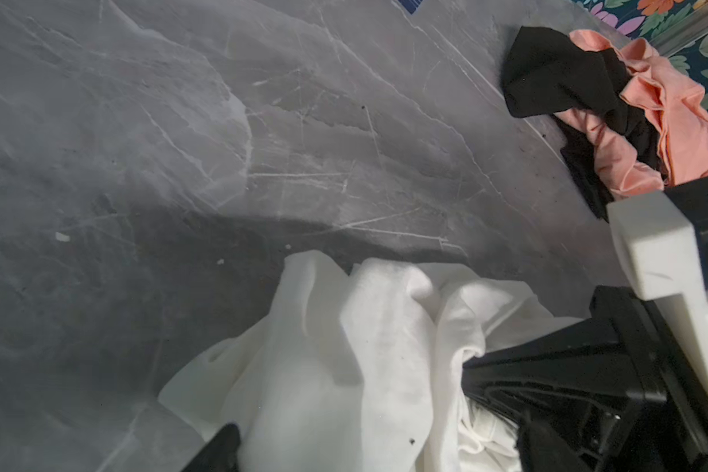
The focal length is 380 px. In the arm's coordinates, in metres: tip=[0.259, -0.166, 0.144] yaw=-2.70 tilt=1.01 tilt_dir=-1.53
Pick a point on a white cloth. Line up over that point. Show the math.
White cloth: at (374, 463)
Where the gripper would land: (249, 431)
Gap right in the image: about 0.025 m
Gap up in the image: about -0.008 m
Image right, in the arm's axes = (cos(yaw), sin(yaw)) = (cos(-2.70), sin(-2.70)) = (-0.904, -0.427)
Image up, in the arm's axes = (-sin(yaw), cos(yaw)) = (0.427, -0.904)
Move = gap right * image right + gap up * image up = 0.025 * (-0.904, -0.427) + (-0.008) * (0.427, -0.904) = (-0.026, -0.003) m
Goal = tip + move = (0.259, -0.166) + (-0.026, -0.003) = (0.233, -0.169) m
Length of the move = sqrt((-0.026)^2 + (-0.003)^2) = 0.026 m
Lined up to begin with (within 0.02 m)? 0.026 >= 0.02, so no
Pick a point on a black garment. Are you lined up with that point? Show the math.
Black garment: at (557, 76)
Where the gripper would land: (249, 431)
Gap right in the image: about 0.238 m
Gap up in the image: about 0.285 m
Image right, in the arm's axes = (cos(yaw), sin(yaw)) = (cos(-2.70), sin(-2.70)) = (-0.904, -0.427)
Image up, in the arm's axes = (-sin(yaw), cos(yaw)) = (0.427, -0.904)
Move = gap right * image right + gap up * image up = 0.238 * (-0.904, -0.427) + 0.285 * (0.427, -0.904) = (-0.093, -0.359) m
Goal = tip + move = (0.259, -0.166) + (-0.093, -0.359) = (0.166, -0.525) m
Length of the move = sqrt((-0.093)^2 + (-0.359)^2) = 0.371 m
Lined up (within 0.02 m)? 0.371 >= 0.02, so no
